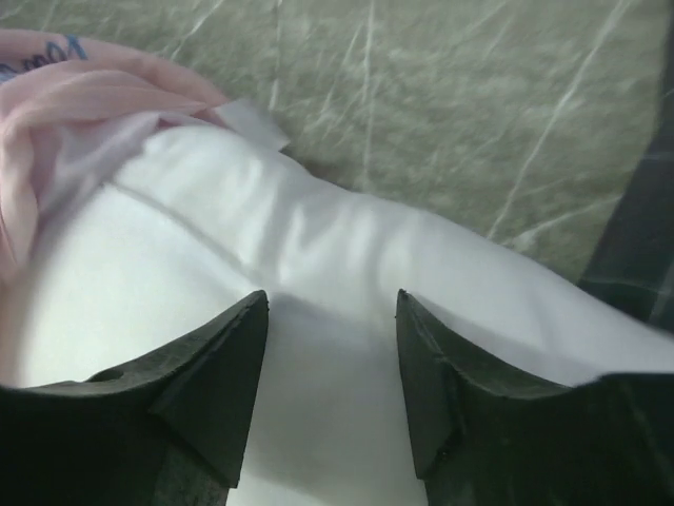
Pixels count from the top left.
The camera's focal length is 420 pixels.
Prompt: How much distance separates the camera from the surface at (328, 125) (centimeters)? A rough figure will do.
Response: 41cm or so.

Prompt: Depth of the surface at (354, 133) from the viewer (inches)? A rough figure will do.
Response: Somewhere near 16in.

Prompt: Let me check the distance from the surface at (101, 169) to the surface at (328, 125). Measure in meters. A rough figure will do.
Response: Roughly 0.24m in a straight line.

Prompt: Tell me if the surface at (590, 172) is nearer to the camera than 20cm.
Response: no

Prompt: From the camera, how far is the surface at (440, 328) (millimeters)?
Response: Somewhere near 106mm.

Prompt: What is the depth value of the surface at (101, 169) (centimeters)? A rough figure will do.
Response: I'd estimate 21cm.

